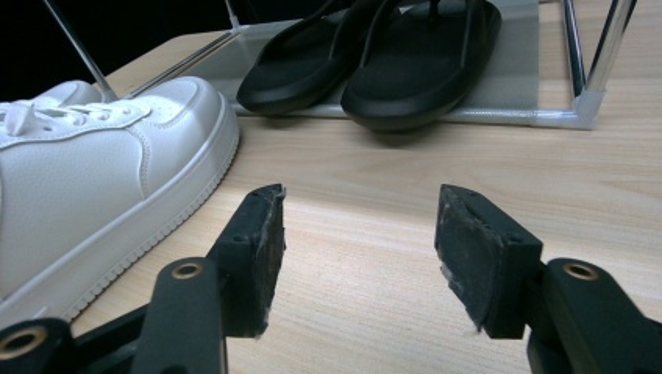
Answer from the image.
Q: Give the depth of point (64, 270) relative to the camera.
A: 183 millimeters
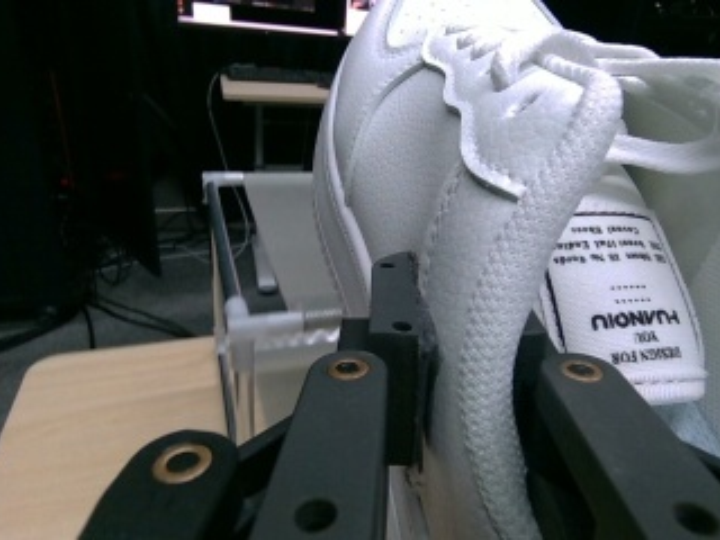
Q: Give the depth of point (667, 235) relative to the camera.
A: 113 millimeters
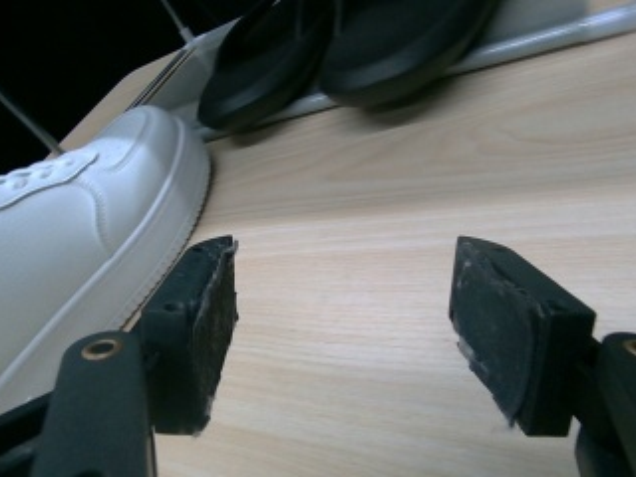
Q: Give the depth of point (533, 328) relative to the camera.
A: 69 millimeters
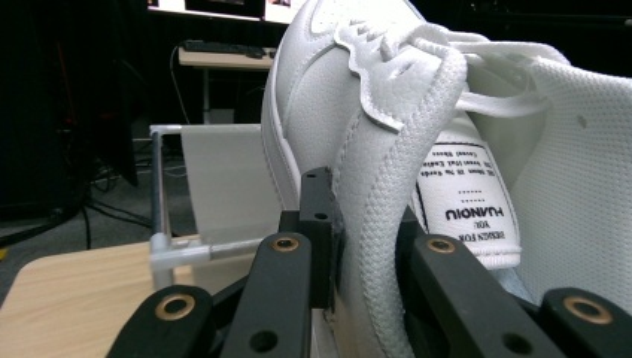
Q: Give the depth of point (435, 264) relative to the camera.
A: 65 millimeters
